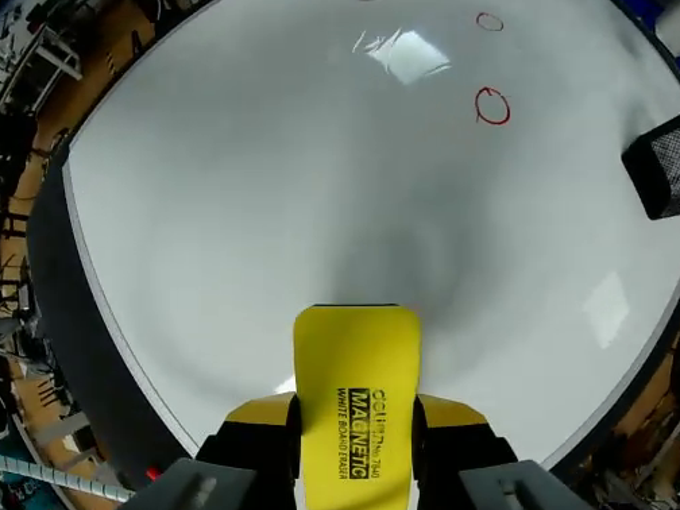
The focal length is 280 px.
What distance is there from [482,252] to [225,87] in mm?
231

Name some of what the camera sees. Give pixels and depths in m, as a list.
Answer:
- eraser (354, 410): 0.089 m

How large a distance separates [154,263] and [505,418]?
0.933ft

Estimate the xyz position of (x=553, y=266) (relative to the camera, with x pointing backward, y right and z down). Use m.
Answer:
(-0.155, 0.146, 0.005)

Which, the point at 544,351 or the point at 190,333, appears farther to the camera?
the point at 190,333

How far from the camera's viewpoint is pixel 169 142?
194mm

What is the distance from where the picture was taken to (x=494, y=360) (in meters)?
0.156

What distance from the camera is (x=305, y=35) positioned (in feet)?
0.617

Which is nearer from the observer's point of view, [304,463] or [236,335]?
[304,463]

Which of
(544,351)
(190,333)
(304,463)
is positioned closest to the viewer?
(304,463)

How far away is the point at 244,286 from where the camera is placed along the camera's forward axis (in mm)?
177

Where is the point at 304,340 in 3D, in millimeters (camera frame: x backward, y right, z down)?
(-98, -13, 30)

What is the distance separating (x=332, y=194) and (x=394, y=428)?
5.30 inches

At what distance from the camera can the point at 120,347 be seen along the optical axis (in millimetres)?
188

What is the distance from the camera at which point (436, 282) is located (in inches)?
6.45

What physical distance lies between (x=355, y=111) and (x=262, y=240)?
0.351 feet

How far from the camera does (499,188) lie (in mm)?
163

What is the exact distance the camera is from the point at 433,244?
166mm
